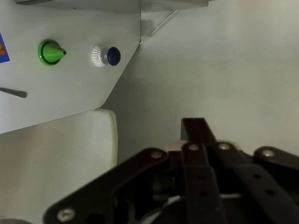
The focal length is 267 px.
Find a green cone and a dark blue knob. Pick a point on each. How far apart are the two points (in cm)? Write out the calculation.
Green cone: at (52, 52), depth ≈ 71.0 cm
Dark blue knob: at (114, 57), depth ≈ 85.2 cm
Gap in the image plane ≈ 14.9 cm
Depth gap = 85.2 - 71.0 = 14.2 cm
Total distance = √(gap in the image plane² + depth gap²) = √(14.9² + 14.2²) = 20.6 cm
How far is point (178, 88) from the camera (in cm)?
100.6
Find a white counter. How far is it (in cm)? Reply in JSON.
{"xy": [57, 94], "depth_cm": 78.4}
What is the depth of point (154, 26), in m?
1.02
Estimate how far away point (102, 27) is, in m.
0.89
